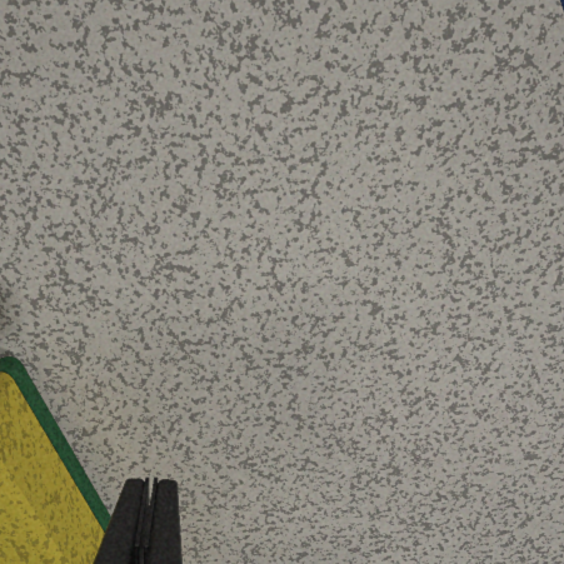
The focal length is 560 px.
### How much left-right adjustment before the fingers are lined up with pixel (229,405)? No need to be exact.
right 2 centimetres

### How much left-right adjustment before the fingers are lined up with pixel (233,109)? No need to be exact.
right 2 centimetres

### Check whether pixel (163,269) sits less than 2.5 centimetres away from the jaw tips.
no

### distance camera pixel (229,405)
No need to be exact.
15 centimetres

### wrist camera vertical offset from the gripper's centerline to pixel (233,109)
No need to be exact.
up 8 centimetres

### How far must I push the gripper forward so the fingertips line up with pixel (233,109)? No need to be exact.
3 centimetres

